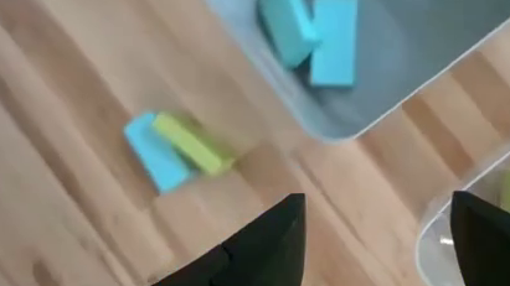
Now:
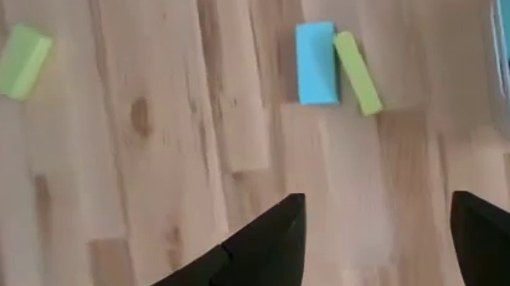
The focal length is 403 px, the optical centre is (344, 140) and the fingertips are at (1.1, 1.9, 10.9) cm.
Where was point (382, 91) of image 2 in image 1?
[226, 144]
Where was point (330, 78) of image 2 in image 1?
[174, 157]
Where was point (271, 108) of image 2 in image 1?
[149, 207]
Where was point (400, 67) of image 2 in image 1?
[229, 115]
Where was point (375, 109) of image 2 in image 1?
[218, 166]
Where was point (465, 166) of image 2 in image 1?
[329, 166]
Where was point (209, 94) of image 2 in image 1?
[91, 225]
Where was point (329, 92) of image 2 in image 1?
[180, 169]
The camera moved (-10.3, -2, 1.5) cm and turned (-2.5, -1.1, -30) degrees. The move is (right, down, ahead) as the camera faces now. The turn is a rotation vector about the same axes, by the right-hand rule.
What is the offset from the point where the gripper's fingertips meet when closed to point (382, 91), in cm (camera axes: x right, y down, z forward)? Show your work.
Match in image 1: (226, 144)
Lens distortion: small
Without the rotation = (226, 144) rotated by (2.5, 1.1, 30) degrees = (252, 70)
Parallax in x = 252 - 382 = -130 px
Pixels from centre = 252 - 344 = -92 px
Depth = (focal length * move right - pixels from centre * move ahead) / parallax = (403 * (-10.3) - (-92) * 1.5) / (-130) = (-4150.9 - (-138)) / (-130) = -4012.9 / (-130) = 30.9 cm
Right of the camera = (x - centre x) * depth / focal length = (382 - 344) * 30.9 / 403 = 2.9 cm
Down from the camera = (y - centre y) * depth / focal length = (91 - 140) * 30.9 / 403 = -3.8 cm
From the fingertips = (right, down, depth) - fingertips = (2.9, -3.8, 30.9) - (1.1, 1.9, 10.9) = (1.8, -5.7, 20.0) cm
Would closing now pinch that exact spot? no
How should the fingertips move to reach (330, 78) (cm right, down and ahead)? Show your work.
Match in image 1: (174, 157)
Lens distortion: small
Without the rotation = (174, 157) rotated by (2.5, 1.1, 30) degrees = (201, 55)
Parallax in x = 201 - 330 = -129 px
Pixels from centre = 201 - 344 = -143 px
Depth = (focal length * move right - pixels from centre * move ahead) / parallax = (403 * (-10.3) - (-143) * 1.5) / (-129) = (-4150.9 - (-214.5)) / (-129) = -3936.4 / (-129) = 30.5 cm
Right of the camera = (x - centre x) * depth / focal length = (330 - 344) * 30.5 / 403 = -1.1 cm
Down from the camera = (y - centre y) * depth / focal length = (78 - 140) * 30.5 / 403 = -4.7 cm
From the fingertips = (right, down, depth) - fingertips = (-1.1, -4.7, 30.5) - (1.1, 1.9, 10.9) = (-2.2, -6.6, 19.6) cm
Would closing now pinch that exact spot? no
